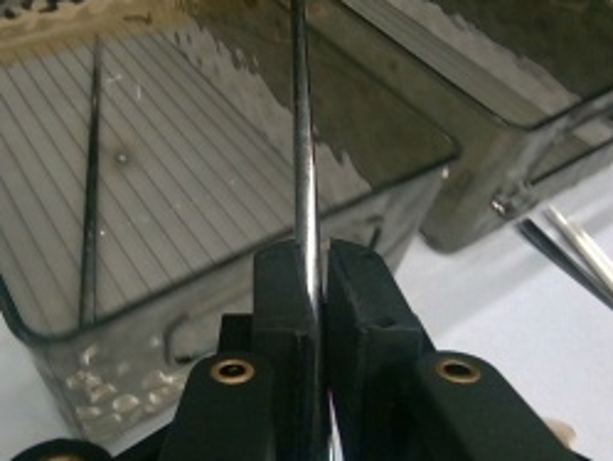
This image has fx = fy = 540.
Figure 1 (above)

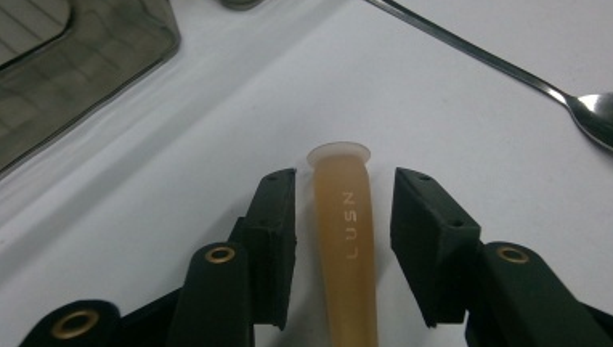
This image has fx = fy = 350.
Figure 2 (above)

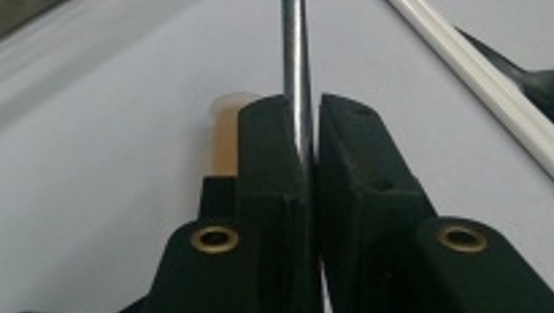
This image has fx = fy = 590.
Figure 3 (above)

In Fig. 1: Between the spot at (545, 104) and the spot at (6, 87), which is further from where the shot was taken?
spot at (545, 104)
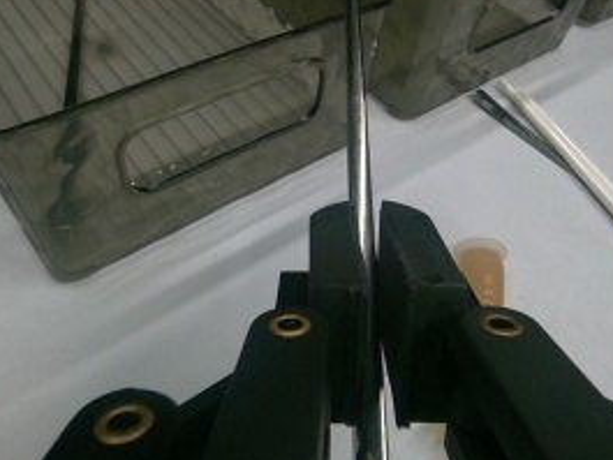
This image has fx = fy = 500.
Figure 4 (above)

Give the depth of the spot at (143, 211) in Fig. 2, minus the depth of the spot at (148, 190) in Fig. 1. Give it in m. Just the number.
-0.138
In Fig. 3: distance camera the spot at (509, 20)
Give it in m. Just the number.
0.242
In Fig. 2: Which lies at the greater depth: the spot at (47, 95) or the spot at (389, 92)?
spot at (389, 92)
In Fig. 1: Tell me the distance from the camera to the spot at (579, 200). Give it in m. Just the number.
0.309
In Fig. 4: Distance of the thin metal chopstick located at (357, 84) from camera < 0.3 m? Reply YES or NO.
YES
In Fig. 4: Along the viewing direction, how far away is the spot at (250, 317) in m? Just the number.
0.193
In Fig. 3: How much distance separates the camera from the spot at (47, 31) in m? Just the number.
0.207
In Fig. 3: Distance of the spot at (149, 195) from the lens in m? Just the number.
0.182
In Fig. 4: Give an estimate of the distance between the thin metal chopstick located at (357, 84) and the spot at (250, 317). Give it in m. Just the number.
0.096
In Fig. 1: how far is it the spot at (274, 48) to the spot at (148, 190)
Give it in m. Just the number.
0.092
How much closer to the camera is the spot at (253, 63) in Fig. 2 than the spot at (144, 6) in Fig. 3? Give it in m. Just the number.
0.070
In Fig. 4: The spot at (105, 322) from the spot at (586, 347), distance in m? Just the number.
0.186
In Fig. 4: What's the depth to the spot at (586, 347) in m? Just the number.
0.199
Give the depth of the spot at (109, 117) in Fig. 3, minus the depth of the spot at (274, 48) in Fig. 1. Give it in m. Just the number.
-0.069
